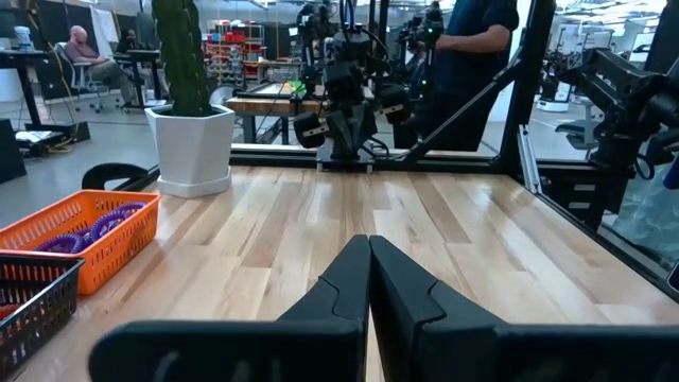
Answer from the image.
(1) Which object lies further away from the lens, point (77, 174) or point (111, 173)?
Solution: point (77, 174)
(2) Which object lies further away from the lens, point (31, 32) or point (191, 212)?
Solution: point (31, 32)
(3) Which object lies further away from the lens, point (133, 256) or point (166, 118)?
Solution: point (166, 118)
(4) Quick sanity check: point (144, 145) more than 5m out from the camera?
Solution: no
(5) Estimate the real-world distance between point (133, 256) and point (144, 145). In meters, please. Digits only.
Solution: 3.629
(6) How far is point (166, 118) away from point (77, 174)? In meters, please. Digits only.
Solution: 2.836
